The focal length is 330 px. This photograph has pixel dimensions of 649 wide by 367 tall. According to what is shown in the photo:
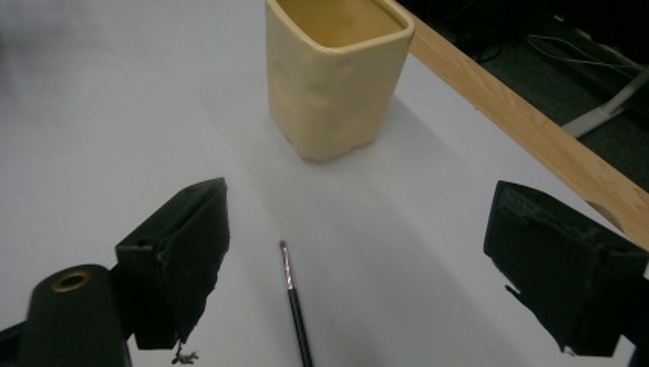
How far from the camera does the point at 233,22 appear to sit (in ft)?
1.275

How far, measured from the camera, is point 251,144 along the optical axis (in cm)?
28.9

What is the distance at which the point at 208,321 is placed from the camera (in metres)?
0.207

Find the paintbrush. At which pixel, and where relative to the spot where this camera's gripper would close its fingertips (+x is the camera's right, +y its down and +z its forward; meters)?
[296,306], offset (-0.027, 0.074, 0.104)

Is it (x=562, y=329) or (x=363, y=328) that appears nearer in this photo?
(x=562, y=329)

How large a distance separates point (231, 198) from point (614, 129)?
169.7cm

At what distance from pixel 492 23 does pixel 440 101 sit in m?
1.404

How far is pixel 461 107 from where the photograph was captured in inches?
13.69

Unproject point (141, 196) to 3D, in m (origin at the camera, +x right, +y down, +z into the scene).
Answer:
(-0.137, 0.010, 0.249)

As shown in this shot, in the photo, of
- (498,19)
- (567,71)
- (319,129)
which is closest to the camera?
(319,129)

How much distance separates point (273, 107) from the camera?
0.284 meters

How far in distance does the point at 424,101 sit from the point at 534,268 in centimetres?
29.7

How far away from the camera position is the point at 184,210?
75 mm

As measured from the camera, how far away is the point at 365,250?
0.805 feet

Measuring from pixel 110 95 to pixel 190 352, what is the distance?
240 millimetres

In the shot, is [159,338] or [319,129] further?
[319,129]

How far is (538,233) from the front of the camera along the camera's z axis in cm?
7.4

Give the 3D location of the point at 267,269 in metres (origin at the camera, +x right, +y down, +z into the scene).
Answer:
(-0.039, 0.060, 0.229)
